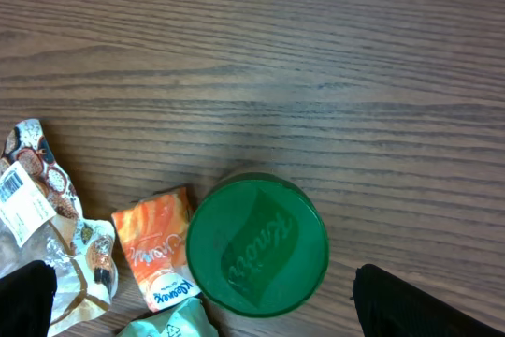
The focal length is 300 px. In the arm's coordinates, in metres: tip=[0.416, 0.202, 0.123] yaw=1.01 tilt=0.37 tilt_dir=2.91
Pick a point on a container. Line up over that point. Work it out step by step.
Container: at (257, 244)
Spot straight below the gripper: (222, 236)
Error right in the picture ≈ 0.015 m
Error up in the picture ≈ -0.003 m
Picture right, in the arm's axes = (cos(yaw), sin(yaw)) = (cos(1.01), sin(1.01)) = (0.532, 0.847)
Picture up, in the arm's axes = (-sin(yaw), cos(yaw)) = (-0.847, 0.532)
Move = error right × picture right + error up × picture up = 0.015 × (0.532, 0.847) + (-0.003) × (-0.847, 0.532) = (0.011, 0.011) m
Target = tip + move = (0.416, 0.202) + (0.011, 0.011) = (0.427, 0.213) m
Length of the move = √(0.011² + 0.011²) = 0.016 m
Lined up before moving (within 0.02 m)? 0.016 < 0.02, so yes
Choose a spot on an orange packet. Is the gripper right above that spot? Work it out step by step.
Orange packet: at (155, 245)
Spot straight below the gripper: (222, 236)
Error right in the picture ≈ -0.049 m
Error up in the picture ≈ -0.025 m
Picture right, in the arm's axes = (cos(yaw), sin(yaw)) = (cos(1.01), sin(1.01)) = (0.532, 0.847)
Picture up, in the arm's axes = (-sin(yaw), cos(yaw)) = (-0.847, 0.532)
Move = error right × picture right + error up × picture up = -0.049 × (0.532, 0.847) + (-0.025) × (-0.847, 0.532) = (-0.005, -0.055) m
Target = tip + move = (0.416, 0.202) + (-0.005, -0.055) = (0.411, 0.147) m
Length of the move = √((-0.005)² + (-0.055)²) = 0.055 m
Lined up (within 0.02 m)? 0.055 ≥ 0.02, so no
